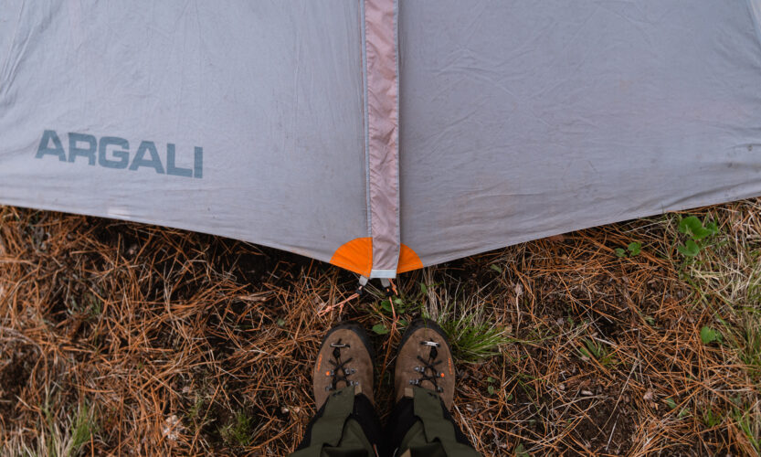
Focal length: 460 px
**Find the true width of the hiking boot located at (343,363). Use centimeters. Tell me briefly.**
For the hiking boot located at (343,363), the width is 12.0 cm.

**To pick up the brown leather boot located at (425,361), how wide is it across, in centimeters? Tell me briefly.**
The brown leather boot located at (425,361) measures 11.6 cm across.

